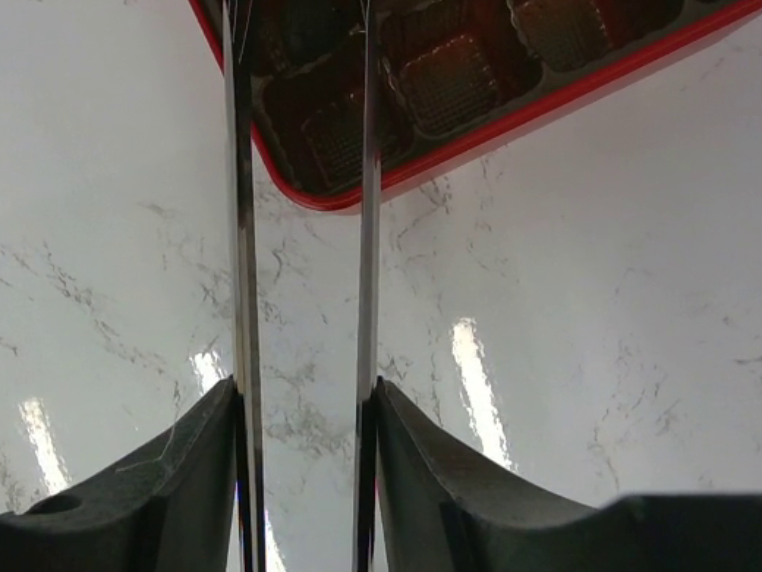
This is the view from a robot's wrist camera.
In the gripper's forward direction, the gap from the tips to the red box near (512,41) measures 4.3 inches.
The horizontal offset in the image from the tool tip to the red box near (512,41) is 2.7 inches right.
